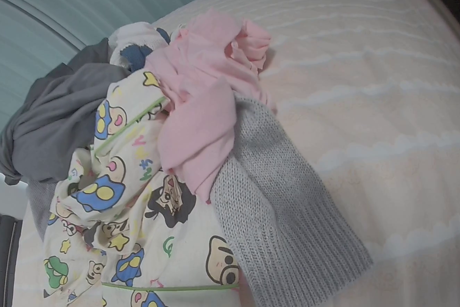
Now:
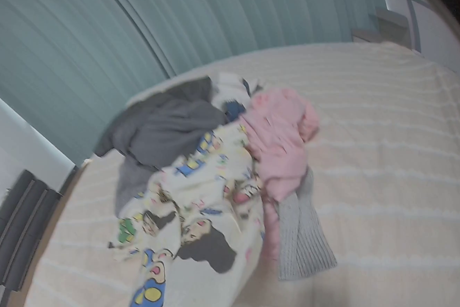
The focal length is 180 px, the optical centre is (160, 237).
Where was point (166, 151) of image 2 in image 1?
[48, 153]
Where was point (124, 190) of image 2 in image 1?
[42, 217]
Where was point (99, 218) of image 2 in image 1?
[41, 252]
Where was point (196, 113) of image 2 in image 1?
[79, 83]
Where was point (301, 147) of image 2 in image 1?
[254, 66]
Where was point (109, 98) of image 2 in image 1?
hidden
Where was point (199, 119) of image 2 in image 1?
[84, 90]
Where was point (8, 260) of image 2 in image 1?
[0, 306]
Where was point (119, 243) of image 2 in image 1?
[52, 289]
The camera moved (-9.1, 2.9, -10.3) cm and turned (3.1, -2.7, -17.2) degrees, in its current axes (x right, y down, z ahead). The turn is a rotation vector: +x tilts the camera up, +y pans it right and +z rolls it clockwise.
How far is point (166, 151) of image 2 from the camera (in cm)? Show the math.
In image 1: (48, 153)
Lens distortion: too large to triangulate
Estimated depth: about 27.8 cm
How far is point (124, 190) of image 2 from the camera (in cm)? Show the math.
In image 1: (42, 217)
Lens distortion: too large to triangulate
Estimated depth: about 38.8 cm
